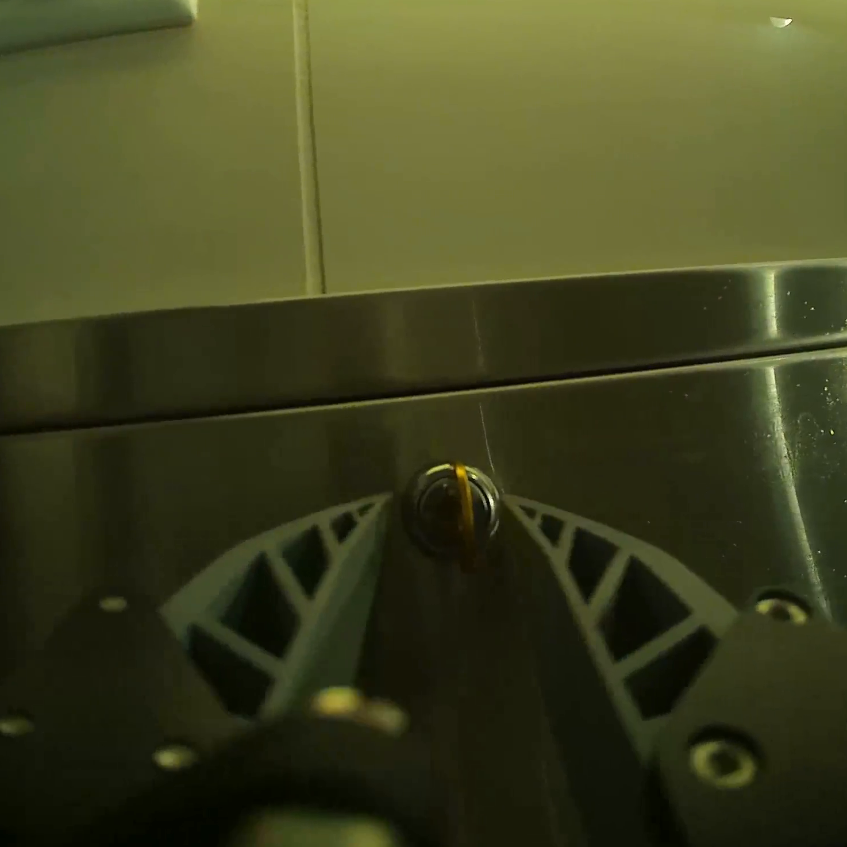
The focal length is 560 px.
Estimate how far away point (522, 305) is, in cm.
13.9
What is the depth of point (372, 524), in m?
0.108
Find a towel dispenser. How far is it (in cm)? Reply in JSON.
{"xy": [758, 503], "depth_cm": 13.6}
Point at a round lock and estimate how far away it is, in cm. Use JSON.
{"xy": [451, 505], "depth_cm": 12.5}
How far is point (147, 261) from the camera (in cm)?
13.3
